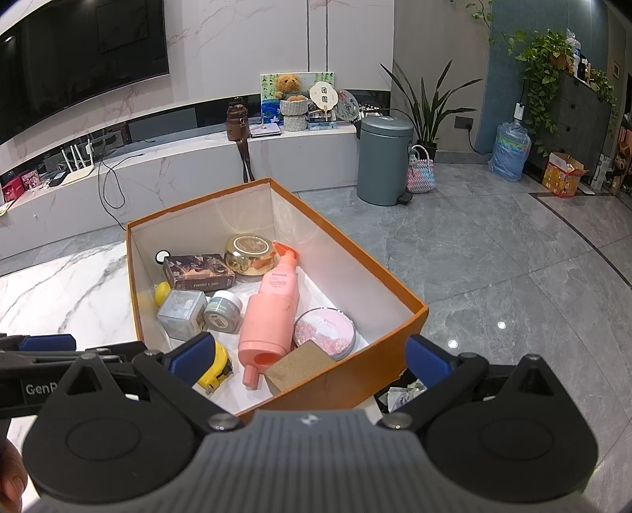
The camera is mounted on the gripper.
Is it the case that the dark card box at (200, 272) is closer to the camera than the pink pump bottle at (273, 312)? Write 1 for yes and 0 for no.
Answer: 0
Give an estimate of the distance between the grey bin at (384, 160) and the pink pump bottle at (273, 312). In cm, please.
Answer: roughly 111.8 centimetres
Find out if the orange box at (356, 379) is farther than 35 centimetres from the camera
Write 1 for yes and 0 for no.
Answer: 0
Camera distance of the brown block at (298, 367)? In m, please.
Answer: 0.255 metres.
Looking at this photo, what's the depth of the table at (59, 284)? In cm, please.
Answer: Close to 40.4 centimetres.
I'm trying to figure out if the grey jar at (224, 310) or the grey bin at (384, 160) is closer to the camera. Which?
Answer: Pretty sure it's the grey jar.
